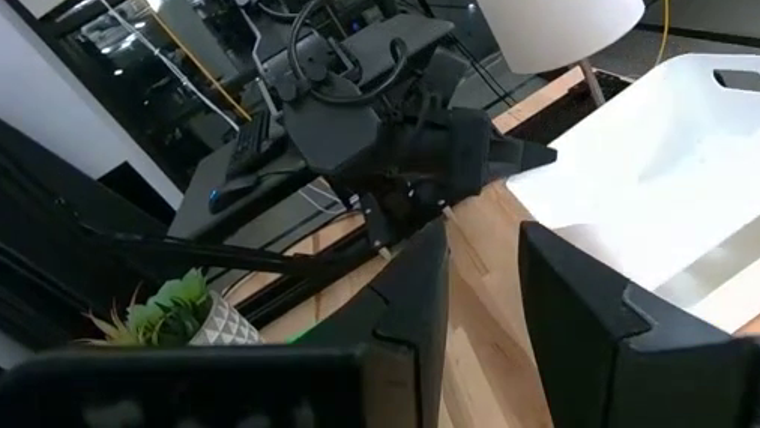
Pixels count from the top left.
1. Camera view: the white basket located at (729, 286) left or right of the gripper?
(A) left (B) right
B
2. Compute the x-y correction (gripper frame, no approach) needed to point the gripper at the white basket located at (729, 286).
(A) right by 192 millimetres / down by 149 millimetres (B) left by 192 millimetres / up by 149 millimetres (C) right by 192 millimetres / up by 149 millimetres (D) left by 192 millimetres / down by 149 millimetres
A
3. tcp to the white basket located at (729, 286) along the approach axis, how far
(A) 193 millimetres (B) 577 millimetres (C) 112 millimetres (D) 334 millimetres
A
